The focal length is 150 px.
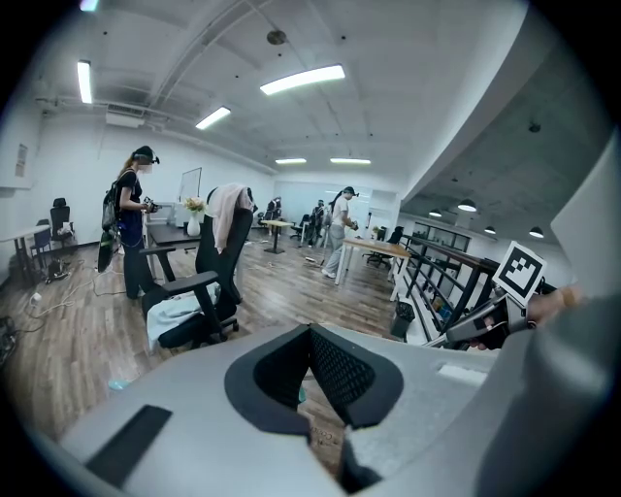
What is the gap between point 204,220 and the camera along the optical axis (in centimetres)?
93.6

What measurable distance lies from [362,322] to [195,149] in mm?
5695

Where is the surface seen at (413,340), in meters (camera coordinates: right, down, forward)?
(1.035, 0.880, 1.147)

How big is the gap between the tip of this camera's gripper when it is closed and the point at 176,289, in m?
0.581

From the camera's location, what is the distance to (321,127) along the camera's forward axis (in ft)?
11.836

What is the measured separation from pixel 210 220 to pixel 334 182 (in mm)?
5037

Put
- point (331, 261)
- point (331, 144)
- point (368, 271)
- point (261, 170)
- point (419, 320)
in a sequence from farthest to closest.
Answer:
point (261, 170), point (331, 144), point (368, 271), point (331, 261), point (419, 320)

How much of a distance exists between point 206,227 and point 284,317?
3.623 ft

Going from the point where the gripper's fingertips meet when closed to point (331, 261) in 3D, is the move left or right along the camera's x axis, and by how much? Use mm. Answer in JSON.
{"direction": "right", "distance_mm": 393}

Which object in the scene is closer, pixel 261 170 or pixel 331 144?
pixel 331 144

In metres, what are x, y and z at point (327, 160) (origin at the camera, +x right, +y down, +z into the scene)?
(0.678, -3.423, 4.986)

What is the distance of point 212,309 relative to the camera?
61.2cm

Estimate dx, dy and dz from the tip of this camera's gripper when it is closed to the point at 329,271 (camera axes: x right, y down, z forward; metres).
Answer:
(0.363, 0.314, 2.587)

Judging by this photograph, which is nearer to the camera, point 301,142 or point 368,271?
point 368,271

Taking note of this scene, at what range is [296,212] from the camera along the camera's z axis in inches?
228.45

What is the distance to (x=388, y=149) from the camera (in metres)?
3.718

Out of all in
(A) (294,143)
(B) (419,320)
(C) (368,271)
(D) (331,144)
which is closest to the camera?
(B) (419,320)

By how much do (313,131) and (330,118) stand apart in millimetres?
907

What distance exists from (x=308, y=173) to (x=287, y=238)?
2.702 metres

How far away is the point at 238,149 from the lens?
4168 mm

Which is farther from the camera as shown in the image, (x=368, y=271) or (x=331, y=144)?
(x=331, y=144)

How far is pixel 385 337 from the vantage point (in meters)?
1.294

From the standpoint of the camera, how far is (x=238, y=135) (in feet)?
12.833

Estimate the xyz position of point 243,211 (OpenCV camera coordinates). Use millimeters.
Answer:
(-384, -235, 793)

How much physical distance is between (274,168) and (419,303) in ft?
21.814

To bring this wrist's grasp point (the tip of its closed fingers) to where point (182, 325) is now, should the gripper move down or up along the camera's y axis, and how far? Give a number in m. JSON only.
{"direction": "down", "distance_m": 0.304}

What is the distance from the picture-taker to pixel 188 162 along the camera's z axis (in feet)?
10.200
